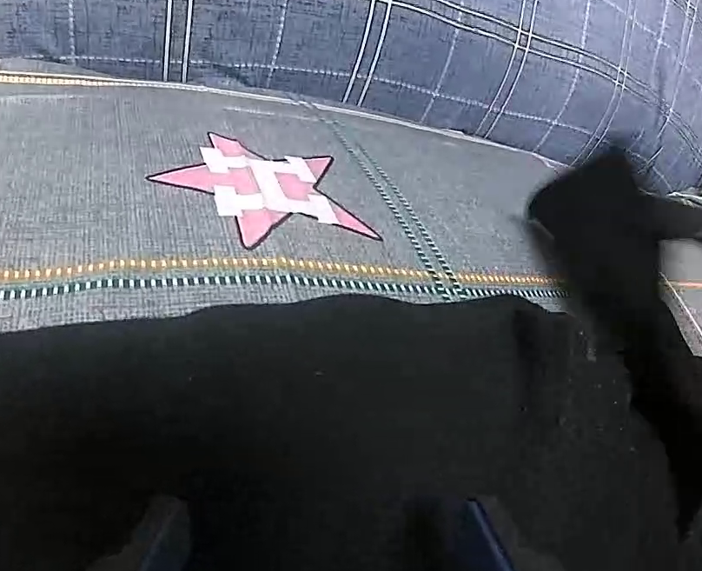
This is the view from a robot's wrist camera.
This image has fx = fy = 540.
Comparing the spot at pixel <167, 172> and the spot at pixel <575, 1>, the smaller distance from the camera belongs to the spot at pixel <167, 172>.
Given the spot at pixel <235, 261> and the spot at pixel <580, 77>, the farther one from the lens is the spot at pixel <580, 77>.
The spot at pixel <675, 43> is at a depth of 54.4 cm.
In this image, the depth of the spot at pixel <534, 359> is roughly 19.4 cm.
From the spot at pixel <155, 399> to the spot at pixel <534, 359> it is 13.7 cm.
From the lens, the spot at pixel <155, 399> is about 13.0 cm away.
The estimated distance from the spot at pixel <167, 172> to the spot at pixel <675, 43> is 64.5 cm.
